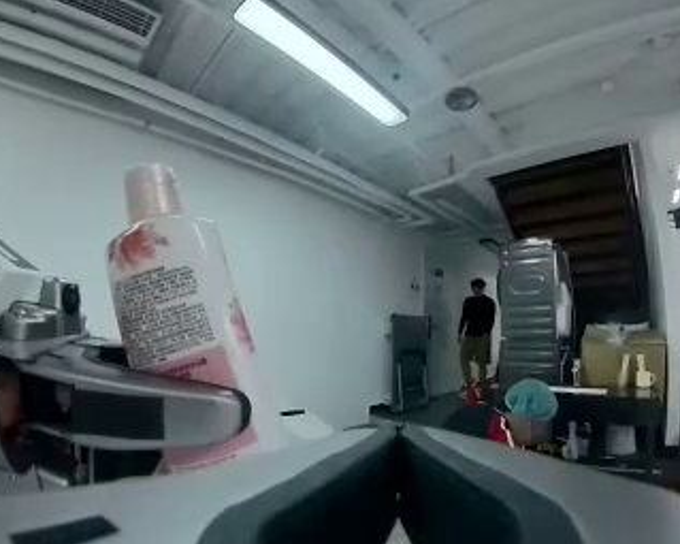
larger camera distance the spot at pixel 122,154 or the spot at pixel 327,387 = the spot at pixel 327,387
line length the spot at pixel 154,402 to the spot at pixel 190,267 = 7.0 cm
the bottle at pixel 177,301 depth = 16.5 cm
